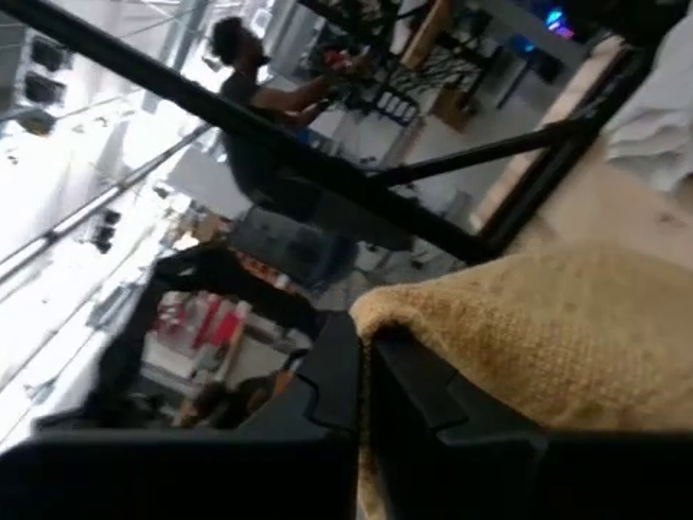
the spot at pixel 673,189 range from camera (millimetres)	482
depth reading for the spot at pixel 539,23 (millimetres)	1877
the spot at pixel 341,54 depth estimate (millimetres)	2389
